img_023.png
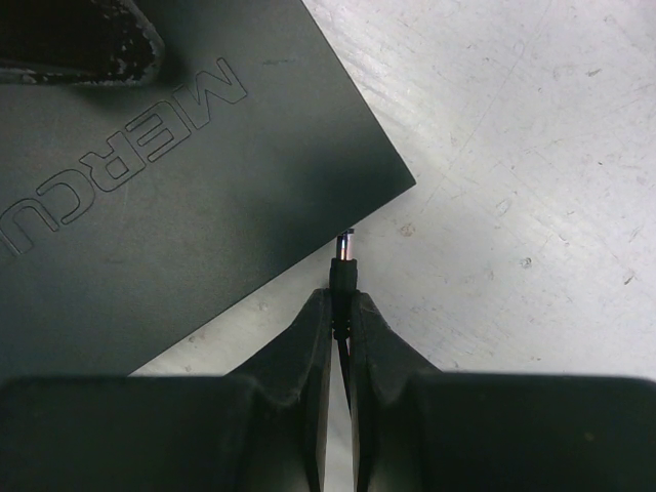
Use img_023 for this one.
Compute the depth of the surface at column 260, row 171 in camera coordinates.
That's 0.115 metres.
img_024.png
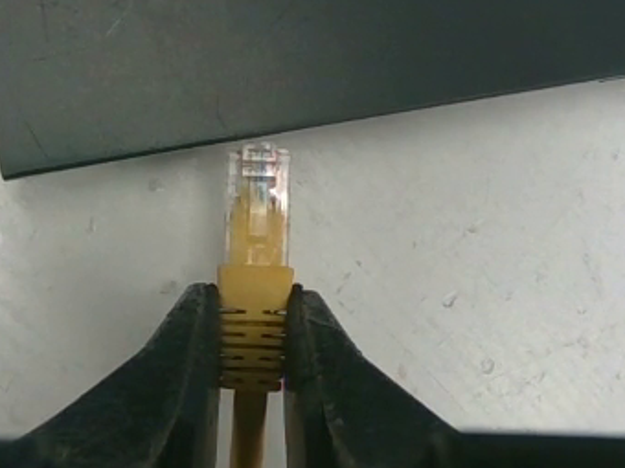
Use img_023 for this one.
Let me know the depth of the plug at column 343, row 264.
Looks like 0.139 metres.
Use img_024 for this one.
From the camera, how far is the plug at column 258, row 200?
That's 0.138 metres.
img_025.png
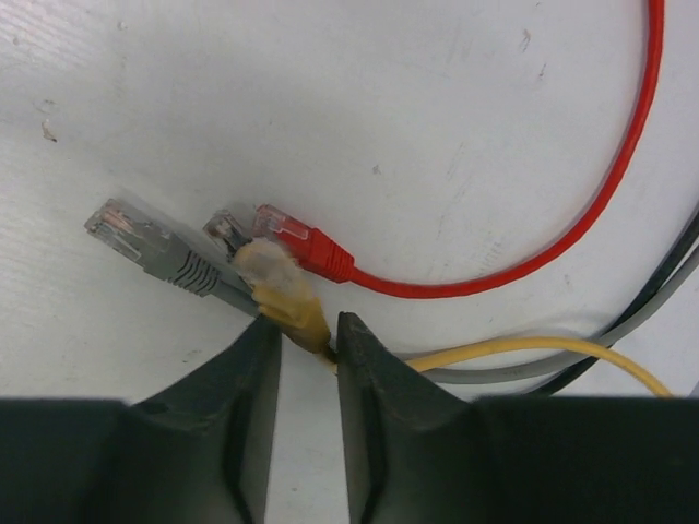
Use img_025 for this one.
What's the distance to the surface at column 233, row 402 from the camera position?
Maybe 0.076 metres.
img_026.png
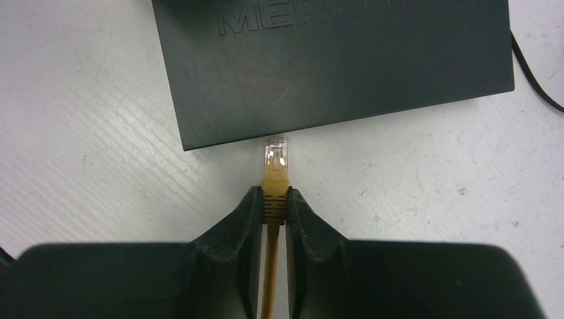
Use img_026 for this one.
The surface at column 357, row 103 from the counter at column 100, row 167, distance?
Somewhere around 0.126 metres.
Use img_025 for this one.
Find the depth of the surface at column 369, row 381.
0.088 metres from the camera.
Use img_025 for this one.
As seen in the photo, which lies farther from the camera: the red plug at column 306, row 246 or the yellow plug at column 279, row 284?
The more distant is the red plug.
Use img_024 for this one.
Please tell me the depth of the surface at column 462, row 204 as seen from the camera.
Estimated at 0.174 metres.
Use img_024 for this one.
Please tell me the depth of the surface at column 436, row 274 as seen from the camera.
Somewhere near 0.174 metres.
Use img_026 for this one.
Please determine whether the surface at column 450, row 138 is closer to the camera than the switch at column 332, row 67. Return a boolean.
False
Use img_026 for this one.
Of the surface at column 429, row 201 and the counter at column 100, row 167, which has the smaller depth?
It's the counter at column 100, row 167.
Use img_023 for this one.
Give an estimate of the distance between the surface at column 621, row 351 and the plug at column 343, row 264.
The distance is about 0.108 metres.
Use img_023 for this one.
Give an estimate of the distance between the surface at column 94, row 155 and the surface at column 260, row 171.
Around 0.042 metres, point to point.
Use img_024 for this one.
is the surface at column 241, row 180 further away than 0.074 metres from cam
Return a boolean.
True
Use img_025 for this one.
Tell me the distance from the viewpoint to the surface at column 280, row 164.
I'd estimate 0.160 metres.
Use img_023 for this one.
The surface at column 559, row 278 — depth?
It's roughly 0.150 metres from the lens.
